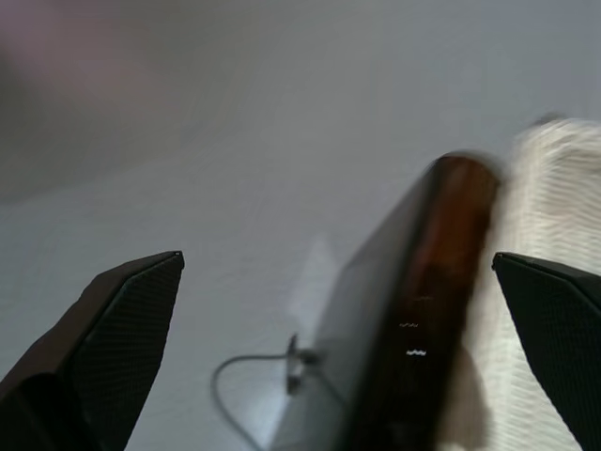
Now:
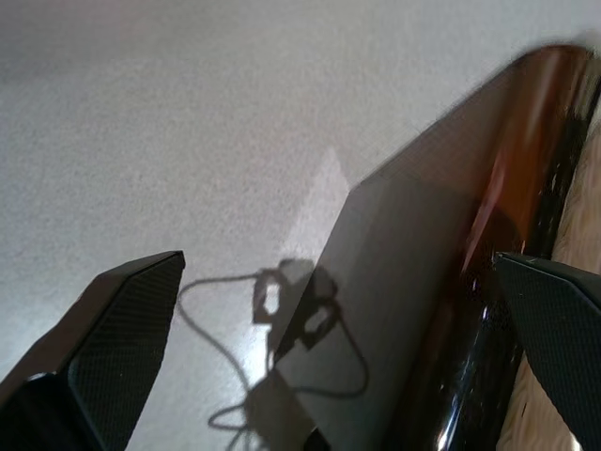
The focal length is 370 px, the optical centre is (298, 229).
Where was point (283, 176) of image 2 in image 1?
[276, 260]
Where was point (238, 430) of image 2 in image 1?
out of view
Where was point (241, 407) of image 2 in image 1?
out of view
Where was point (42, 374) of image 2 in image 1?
on the gripper
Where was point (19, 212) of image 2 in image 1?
[40, 305]
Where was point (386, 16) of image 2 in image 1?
[364, 113]
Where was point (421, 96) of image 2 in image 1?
[400, 179]
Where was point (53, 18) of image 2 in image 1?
[83, 136]
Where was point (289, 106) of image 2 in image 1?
[281, 196]
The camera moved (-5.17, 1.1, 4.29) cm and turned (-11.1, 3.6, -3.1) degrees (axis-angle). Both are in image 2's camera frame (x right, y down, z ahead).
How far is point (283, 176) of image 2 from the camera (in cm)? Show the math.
In image 1: (276, 260)
Lens distortion: small
Without the rotation = (276, 260) rotated by (11.1, -3.6, 3.1) degrees = (253, 186)
Disparity in x = 253 - 283 = -30 px
Pixels from centre = 253 - 298 = -45 px
Depth = (focal length * move right - pixels from centre * move ahead) / disparity = (370 * (-5.17) - (-45) * 4.29) / (-30) = (-1912.9 - (-193.05)) / (-30) = -1719.85 / (-30) = 57.3 cm
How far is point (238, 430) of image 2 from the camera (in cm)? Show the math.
In image 1: out of view, so can't triangulate
Depth ≈ 48.9 cm
